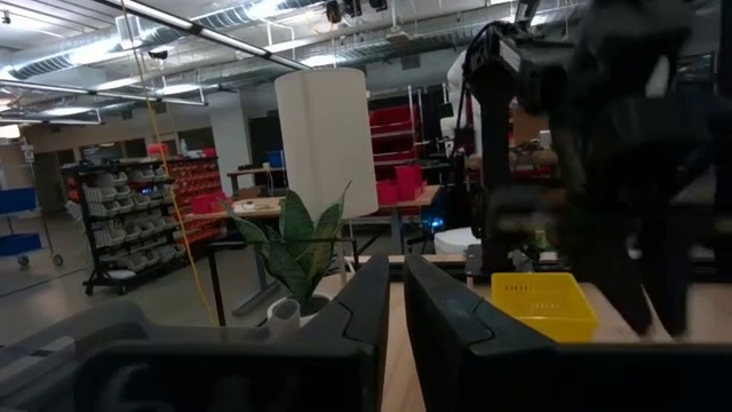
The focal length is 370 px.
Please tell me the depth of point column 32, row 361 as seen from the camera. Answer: It's 0.28 metres away.
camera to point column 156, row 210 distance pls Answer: 3.62 metres from the camera.
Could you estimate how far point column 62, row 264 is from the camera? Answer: It's 4.07 metres away.
